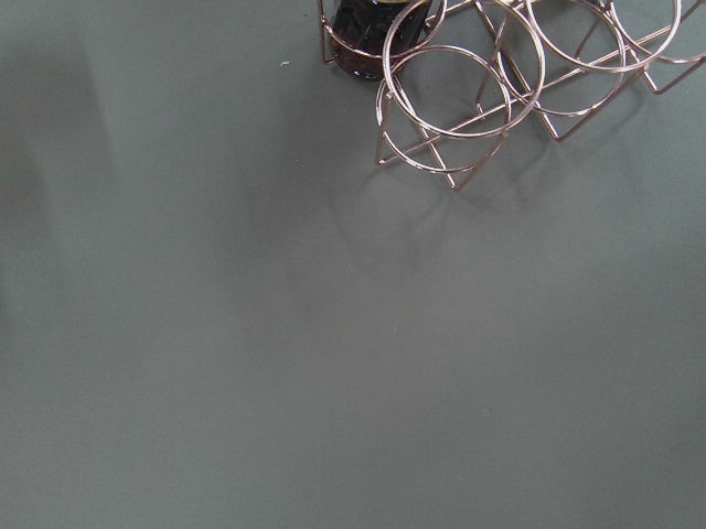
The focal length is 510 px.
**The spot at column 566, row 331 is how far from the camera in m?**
0.379

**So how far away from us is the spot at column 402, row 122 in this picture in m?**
0.396

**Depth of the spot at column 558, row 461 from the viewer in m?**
0.367

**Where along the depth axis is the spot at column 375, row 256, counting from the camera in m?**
0.383

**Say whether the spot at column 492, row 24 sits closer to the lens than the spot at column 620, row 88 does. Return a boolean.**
false

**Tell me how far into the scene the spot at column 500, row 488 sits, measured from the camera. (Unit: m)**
0.364

